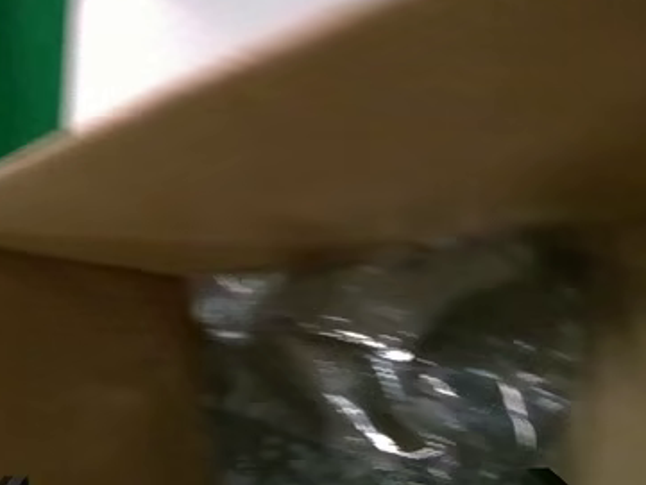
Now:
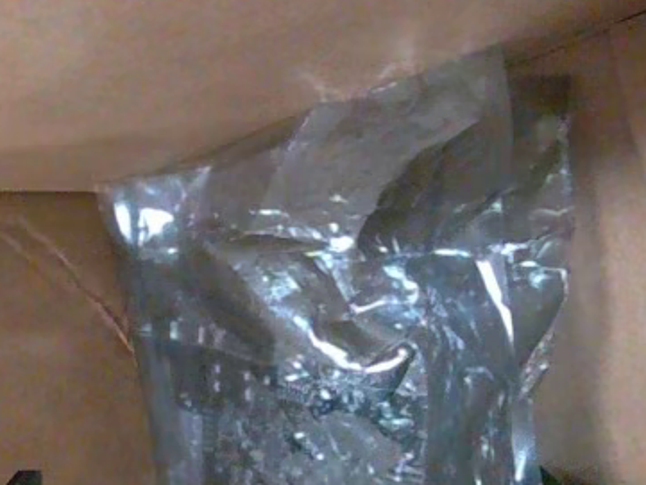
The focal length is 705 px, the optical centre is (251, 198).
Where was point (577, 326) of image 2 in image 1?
[574, 446]
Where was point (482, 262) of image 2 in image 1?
[503, 384]
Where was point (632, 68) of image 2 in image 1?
[634, 258]
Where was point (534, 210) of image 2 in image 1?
[551, 352]
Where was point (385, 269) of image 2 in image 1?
[427, 378]
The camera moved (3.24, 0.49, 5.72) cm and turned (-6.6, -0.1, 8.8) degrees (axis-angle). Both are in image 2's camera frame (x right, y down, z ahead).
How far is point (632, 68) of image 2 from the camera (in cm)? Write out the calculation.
Same point in image 1: (634, 258)
Lens distortion: small
Corrected for the turn = (634, 258) rotated by (6.6, 0.1, -8.8) degrees = (635, 117)
Shift in y = 117 − 68 = 49 px
Pixels from centre = 117 − 198 = -81 px
Depth = (focal length × move down − pixels from centre × move ahead) ÷ shift = (705 × 0.49 − (-81) × 5.72) ÷ 49 = (345.45 − (-463.32)) ÷ 49 = 808.77 ÷ 49 = 16.5 cm
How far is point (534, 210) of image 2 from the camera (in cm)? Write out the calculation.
Same point in image 1: (551, 352)
Lens distortion: small
Corrected for the turn = (551, 352) rotated by (6.6, 0.1, -8.8) degrees = (562, 222)
Shift in x = 562 − 534 = 28 px
Pixels from centre = 562 − 251 = 311 px
Depth = (focal length × move right − pixels from centre × move ahead) ÷ shift = (705 × 3.24 − 311 × 5.72) ÷ 28 = (2284.2 − 1778.92) ÷ 28 = 505.28 ÷ 28 = 18.0 cm
